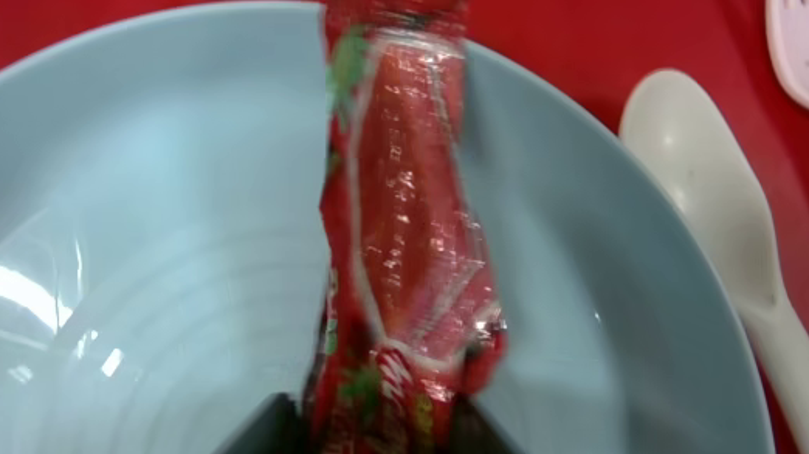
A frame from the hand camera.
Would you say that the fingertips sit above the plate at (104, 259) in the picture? no
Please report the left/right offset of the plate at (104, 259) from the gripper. 6.0 cm to the left
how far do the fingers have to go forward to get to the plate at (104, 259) 2.7 cm
